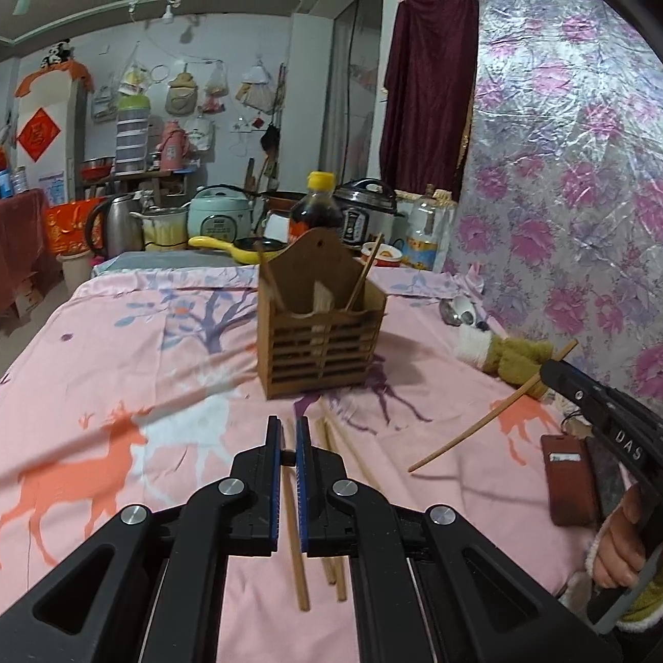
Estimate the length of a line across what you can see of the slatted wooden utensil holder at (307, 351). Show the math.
Actual size ≈ 20.3 cm
Opposite edges: (321, 228), (321, 388)
Size in the image = 388 − 228 = 160 px
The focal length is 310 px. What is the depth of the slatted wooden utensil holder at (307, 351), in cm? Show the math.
Depth = focal length × actual size / size in the image = 310 × 20.3 / 160 = 39.3 cm
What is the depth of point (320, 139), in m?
2.009
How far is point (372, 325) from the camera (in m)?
0.381
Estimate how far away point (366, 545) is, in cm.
5.5
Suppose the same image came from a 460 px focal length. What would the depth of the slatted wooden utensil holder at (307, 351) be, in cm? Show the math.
Depth = focal length × actual size / size in the image = 460 × 20.3 / 160 = 58.4 cm
